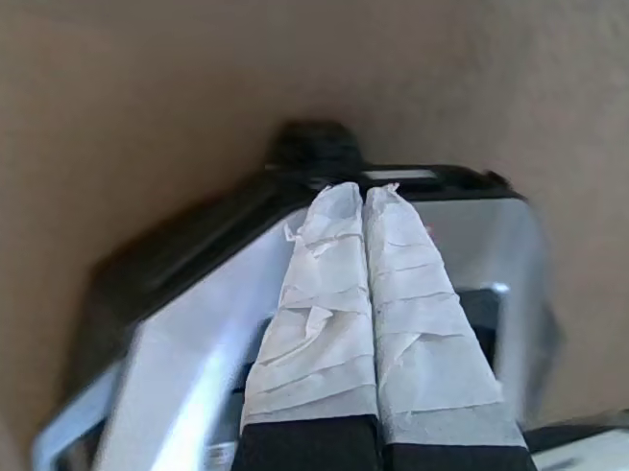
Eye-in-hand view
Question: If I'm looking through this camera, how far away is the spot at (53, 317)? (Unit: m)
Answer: Around 0.676 m

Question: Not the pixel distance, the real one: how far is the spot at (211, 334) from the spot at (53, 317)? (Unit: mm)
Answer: Around 266 mm

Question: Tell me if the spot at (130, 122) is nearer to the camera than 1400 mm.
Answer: Yes

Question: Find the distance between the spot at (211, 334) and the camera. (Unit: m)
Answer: Around 0.505 m

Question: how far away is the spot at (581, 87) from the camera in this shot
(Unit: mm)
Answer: Around 957 mm

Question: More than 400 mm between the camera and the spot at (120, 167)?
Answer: Yes

